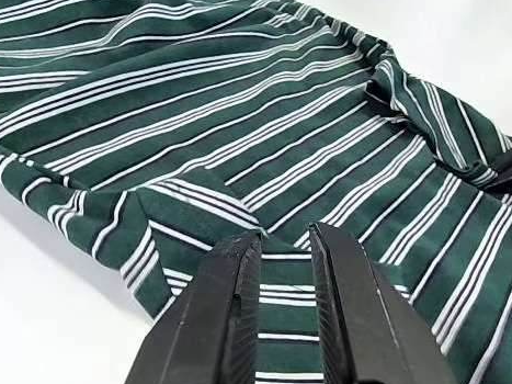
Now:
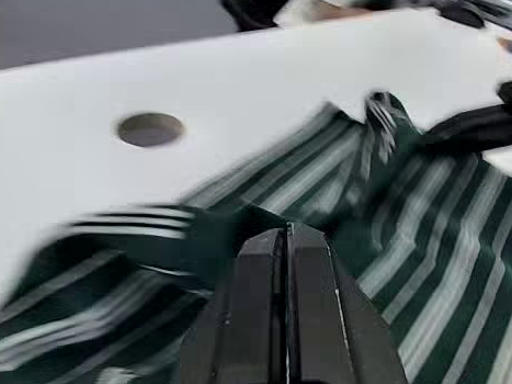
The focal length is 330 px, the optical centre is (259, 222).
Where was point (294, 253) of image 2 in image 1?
on the gripper
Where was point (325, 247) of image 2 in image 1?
on the gripper
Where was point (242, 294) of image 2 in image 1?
on the gripper
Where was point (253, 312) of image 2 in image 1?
on the gripper
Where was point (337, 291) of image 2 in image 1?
on the gripper
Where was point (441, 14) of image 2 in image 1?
out of view
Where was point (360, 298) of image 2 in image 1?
on the gripper
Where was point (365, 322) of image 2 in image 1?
on the gripper
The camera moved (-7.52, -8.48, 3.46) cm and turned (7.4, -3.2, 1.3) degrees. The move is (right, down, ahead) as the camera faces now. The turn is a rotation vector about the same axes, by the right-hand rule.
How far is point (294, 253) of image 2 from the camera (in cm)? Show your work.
In image 1: it moves with the camera, so can't triangulate
Depth by eye ≈ 7.5 cm
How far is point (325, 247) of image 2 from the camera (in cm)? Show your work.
In image 1: it moves with the camera, so can't triangulate
Depth by eye ≈ 7.7 cm
